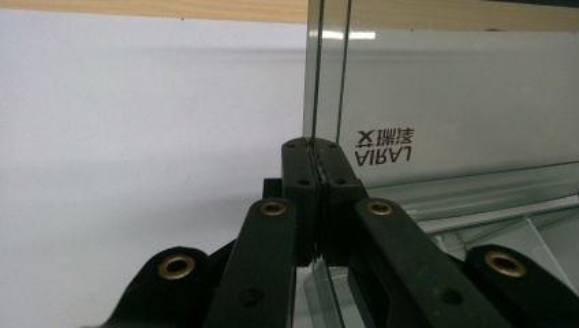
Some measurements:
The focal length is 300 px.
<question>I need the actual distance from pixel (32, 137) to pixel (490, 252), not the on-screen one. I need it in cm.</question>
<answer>20 cm</answer>
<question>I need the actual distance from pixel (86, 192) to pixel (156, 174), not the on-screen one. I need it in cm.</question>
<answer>3 cm</answer>
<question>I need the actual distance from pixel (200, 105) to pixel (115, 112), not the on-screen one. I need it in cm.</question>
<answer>5 cm</answer>
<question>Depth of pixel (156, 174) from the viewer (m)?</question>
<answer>0.15 m</answer>
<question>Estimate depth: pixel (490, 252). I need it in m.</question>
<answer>0.06 m</answer>
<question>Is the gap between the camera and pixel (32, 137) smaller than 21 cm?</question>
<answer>Yep</answer>
